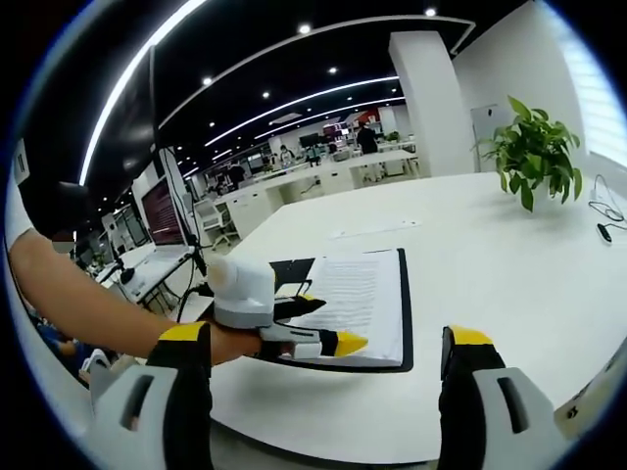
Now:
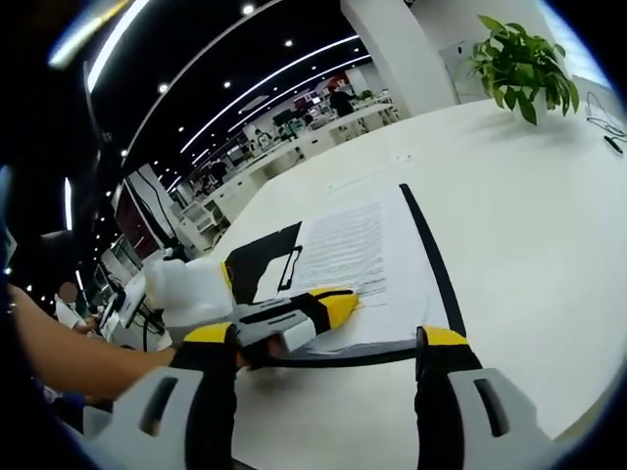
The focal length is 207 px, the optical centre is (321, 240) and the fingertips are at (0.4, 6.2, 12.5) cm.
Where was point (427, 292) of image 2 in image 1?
[395, 337]
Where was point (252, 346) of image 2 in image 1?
[270, 342]
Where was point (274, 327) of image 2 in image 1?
[292, 337]
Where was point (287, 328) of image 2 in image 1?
[301, 342]
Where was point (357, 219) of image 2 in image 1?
[358, 270]
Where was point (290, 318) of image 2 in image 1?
[307, 336]
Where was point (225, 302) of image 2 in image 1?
[271, 303]
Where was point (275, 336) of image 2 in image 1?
[290, 343]
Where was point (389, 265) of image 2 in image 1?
[374, 313]
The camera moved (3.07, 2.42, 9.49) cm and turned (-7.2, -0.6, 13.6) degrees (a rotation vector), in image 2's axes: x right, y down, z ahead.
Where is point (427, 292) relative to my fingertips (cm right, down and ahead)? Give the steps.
Match in image 1: (395, 337)
Lens distortion: too large to triangulate
Estimated depth ~ 17.7 cm
Right of the camera ~ 10.2 cm
Down from the camera ~ 5.0 cm
Offset = (right, down, depth) - fingertips = (10.2, 5.0, 17.7) - (0.4, 6.2, 12.5) = (9.8, -1.2, 5.2) cm
Between the fingers? no
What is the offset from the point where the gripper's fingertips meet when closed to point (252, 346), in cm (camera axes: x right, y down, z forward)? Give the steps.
Match in image 1: (270, 342)
Lens distortion: too large to triangulate
Estimated depth ~ 13.6 cm
Right of the camera ~ -5.2 cm
Down from the camera ~ 8.0 cm
Offset = (right, down, depth) - fingertips = (-5.2, 8.0, 13.6) - (0.4, 6.2, 12.5) = (-5.6, 1.8, 1.1) cm
Between the fingers? no
